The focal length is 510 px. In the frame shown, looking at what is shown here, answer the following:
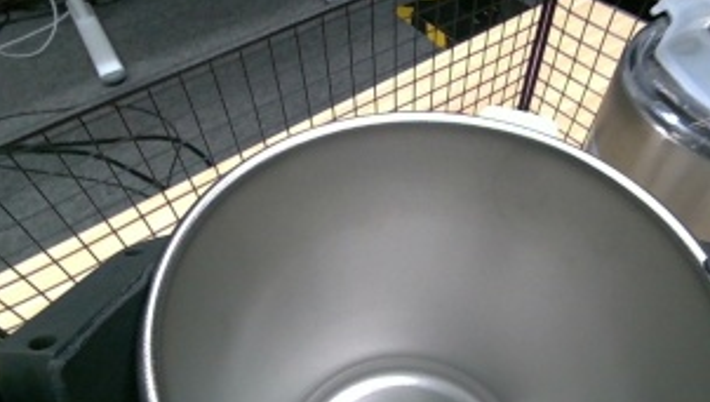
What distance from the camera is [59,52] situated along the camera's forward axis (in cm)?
165.2

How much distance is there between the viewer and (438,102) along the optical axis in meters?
0.427

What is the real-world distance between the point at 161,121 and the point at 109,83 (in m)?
0.255

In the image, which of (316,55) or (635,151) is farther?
(316,55)

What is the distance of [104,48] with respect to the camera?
1.584 m

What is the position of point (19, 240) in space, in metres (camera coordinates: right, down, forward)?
(-0.776, 0.094, 1.211)

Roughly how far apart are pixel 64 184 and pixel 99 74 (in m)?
0.407

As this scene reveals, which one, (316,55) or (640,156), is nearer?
(640,156)

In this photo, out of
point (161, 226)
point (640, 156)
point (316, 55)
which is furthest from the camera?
point (316, 55)

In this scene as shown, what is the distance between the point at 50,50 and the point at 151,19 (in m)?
0.320

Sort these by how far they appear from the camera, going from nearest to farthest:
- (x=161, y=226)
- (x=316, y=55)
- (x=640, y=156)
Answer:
(x=640, y=156) < (x=161, y=226) < (x=316, y=55)

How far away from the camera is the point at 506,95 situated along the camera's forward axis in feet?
1.413

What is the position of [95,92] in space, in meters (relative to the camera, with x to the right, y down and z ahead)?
(-0.740, -0.307, 1.509)

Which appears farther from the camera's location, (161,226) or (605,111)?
(161,226)

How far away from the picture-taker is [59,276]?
33.7 centimetres

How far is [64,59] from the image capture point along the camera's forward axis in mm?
1626

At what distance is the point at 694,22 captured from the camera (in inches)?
6.61

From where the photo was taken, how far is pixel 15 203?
1.248m

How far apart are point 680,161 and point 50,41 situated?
1951 mm

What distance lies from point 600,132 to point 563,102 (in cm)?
26.3

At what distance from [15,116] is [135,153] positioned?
40.3 cm

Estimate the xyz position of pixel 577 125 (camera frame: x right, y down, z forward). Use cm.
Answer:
(17.5, -5.9, 39.4)

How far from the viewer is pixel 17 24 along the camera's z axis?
1764mm
